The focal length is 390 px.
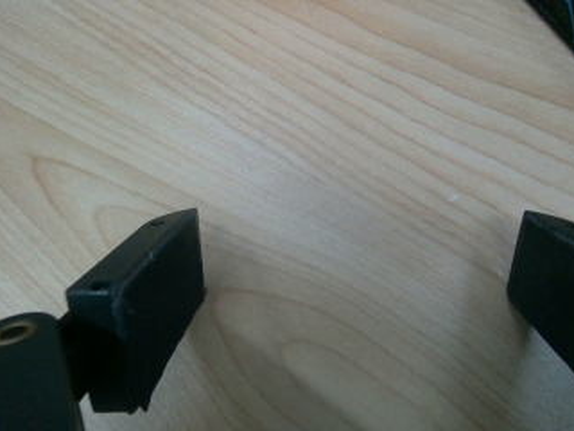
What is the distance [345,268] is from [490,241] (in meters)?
0.041

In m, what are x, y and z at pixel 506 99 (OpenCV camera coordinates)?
(0.075, -0.039, 0.126)

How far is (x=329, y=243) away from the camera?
0.353 ft

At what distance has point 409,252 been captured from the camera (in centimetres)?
10.4

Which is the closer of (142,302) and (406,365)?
(142,302)

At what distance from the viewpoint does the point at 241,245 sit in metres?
0.109

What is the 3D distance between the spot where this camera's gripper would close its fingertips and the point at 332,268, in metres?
0.012

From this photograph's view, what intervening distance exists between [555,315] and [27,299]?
125 mm

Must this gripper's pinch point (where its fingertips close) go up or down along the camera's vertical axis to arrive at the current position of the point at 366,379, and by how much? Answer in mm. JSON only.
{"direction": "down", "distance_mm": 32}

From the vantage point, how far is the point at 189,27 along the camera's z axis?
0.154 meters

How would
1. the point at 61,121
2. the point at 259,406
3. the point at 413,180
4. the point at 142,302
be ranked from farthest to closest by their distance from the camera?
1. the point at 61,121
2. the point at 413,180
3. the point at 259,406
4. the point at 142,302

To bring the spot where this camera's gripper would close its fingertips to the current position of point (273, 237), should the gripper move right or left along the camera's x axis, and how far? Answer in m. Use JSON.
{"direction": "left", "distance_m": 0.021}

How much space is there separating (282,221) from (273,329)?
30 millimetres

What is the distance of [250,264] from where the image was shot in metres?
0.106

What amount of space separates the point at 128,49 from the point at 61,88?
0.027 meters

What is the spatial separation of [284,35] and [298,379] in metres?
0.121

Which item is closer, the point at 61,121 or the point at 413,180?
the point at 413,180

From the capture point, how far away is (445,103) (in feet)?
0.419

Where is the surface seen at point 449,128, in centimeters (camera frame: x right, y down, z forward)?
(5.3, -2.8, 12.3)

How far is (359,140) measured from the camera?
0.403 ft

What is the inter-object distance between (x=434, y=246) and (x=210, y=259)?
0.062 metres

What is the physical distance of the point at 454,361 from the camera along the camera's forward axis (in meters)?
0.091

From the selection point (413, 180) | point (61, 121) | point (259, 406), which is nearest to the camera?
point (259, 406)

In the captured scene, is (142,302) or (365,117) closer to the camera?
(142,302)

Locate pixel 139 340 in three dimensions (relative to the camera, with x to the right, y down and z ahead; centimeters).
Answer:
(-2.5, 2.1, 6.7)

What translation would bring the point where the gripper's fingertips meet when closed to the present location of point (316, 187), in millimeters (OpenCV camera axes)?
(-9, -15, 5)

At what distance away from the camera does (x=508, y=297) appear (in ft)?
0.316
